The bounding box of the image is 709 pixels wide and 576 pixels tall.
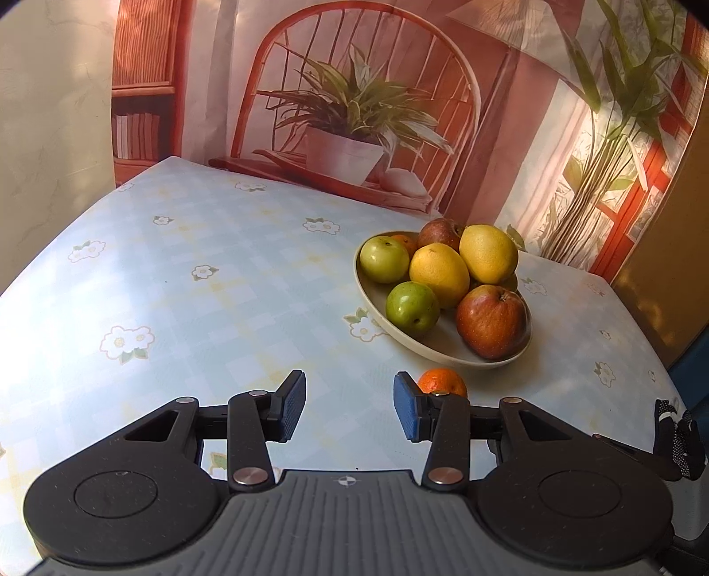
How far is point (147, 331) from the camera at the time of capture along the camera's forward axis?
0.227 m

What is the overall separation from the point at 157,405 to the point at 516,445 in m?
0.210

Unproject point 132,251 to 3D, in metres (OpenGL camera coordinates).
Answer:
(-0.222, 0.049, -0.288)

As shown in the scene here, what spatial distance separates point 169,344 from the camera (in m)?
0.225

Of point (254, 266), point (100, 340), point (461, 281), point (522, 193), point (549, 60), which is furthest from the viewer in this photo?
point (522, 193)

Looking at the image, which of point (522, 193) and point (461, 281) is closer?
point (461, 281)

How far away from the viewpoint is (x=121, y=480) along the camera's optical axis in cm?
4.9

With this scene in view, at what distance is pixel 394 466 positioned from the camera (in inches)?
7.81

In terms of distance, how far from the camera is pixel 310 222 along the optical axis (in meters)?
0.402

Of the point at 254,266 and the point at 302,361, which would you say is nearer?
the point at 302,361

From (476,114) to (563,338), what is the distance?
0.386 m

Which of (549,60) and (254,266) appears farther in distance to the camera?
(549,60)

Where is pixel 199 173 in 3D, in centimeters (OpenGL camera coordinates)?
(-23.0, 19.5, -45.2)

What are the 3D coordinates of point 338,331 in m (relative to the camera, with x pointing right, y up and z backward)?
(-0.008, -0.027, -0.278)

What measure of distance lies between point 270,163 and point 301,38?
246 mm

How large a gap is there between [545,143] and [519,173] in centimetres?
8.2

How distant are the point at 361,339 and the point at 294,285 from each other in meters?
0.082

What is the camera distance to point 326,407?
0.222 metres

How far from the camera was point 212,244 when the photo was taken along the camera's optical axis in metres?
0.326

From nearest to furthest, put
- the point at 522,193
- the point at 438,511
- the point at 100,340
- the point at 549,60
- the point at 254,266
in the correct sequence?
the point at 438,511 → the point at 100,340 → the point at 254,266 → the point at 549,60 → the point at 522,193

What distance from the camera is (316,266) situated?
13.30 inches

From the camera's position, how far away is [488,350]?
0.266 meters

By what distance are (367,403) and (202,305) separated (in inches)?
6.16
